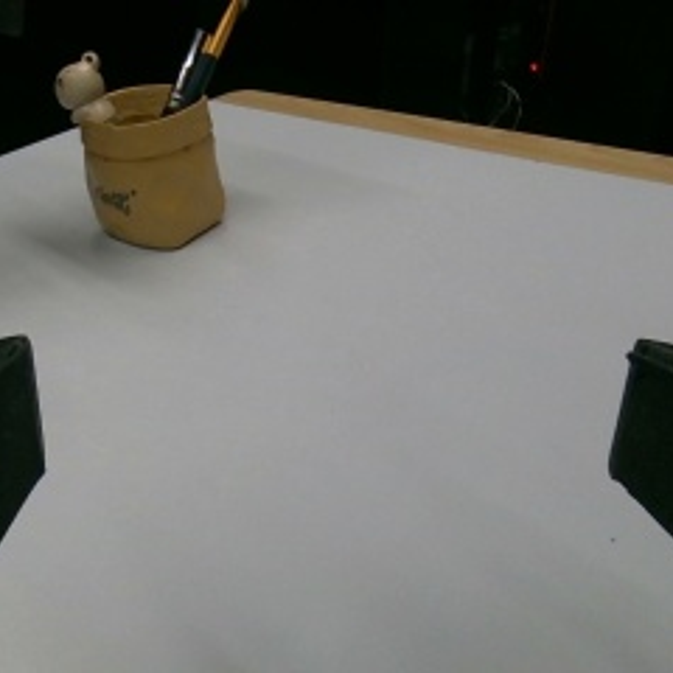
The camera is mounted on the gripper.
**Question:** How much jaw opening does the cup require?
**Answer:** 7.4 cm

